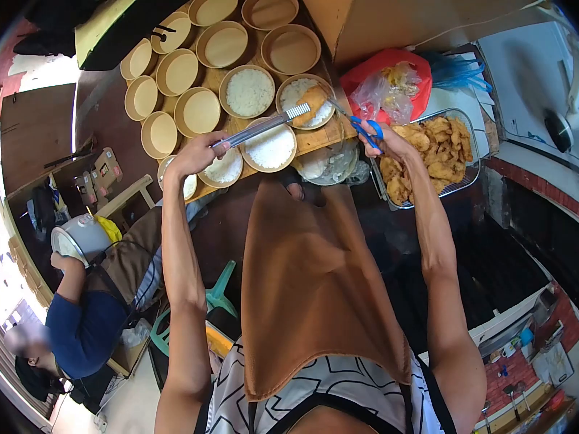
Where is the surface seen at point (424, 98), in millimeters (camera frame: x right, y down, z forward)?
(413, -372, 523)

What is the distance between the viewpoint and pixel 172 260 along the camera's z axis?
0.347m

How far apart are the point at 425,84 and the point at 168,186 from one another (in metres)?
0.708

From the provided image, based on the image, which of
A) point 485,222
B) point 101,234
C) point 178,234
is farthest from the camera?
point 485,222

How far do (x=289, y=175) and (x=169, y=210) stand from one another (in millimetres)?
979

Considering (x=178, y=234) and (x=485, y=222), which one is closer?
(x=178, y=234)

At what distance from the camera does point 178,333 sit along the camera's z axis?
0.886 ft

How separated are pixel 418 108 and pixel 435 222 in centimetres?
41.5

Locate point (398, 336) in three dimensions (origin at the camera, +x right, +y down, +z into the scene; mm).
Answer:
(144, 158, 237)

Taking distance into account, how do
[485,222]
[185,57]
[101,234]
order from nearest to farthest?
[185,57]
[101,234]
[485,222]

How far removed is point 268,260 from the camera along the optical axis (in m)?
0.455

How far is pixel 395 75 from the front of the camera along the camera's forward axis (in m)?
0.476

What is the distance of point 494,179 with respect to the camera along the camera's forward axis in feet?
3.464

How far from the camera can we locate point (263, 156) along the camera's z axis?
58.5 cm

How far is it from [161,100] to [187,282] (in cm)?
53.9

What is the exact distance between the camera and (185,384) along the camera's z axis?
8.13 inches

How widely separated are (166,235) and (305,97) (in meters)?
0.416

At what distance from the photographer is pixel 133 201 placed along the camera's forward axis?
5.067 ft

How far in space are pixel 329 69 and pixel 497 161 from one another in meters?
1.436

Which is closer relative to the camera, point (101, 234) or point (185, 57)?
point (185, 57)

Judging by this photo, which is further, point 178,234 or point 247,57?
point 247,57

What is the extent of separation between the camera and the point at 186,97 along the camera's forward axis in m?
0.512

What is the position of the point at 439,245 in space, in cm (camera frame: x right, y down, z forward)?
(28.8, 5.4, 35.3)
